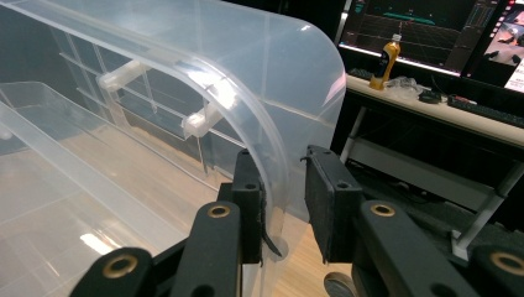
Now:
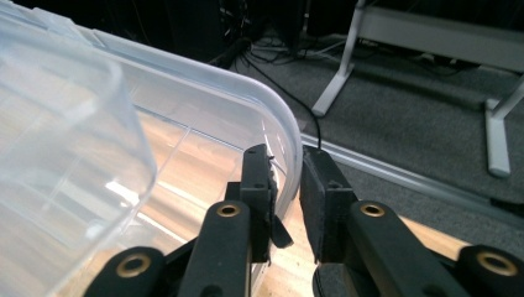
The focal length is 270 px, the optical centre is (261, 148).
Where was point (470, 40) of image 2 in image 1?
[434, 177]
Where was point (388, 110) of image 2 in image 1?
hidden
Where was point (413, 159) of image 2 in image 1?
hidden
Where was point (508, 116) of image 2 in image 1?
[470, 248]
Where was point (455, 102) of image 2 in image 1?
[426, 227]
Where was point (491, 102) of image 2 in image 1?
[455, 232]
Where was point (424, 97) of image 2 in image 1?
hidden
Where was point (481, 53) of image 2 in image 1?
[443, 189]
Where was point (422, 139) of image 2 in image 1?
hidden
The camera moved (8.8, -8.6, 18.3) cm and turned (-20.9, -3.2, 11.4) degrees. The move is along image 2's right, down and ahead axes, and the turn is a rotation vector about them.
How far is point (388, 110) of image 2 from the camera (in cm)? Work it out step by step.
Same point in image 1: hidden, so can't triangulate
Depth by eye: about 133.9 cm
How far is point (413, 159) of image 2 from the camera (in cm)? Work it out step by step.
Same point in image 1: hidden, so can't triangulate
Depth by eye: about 114.2 cm
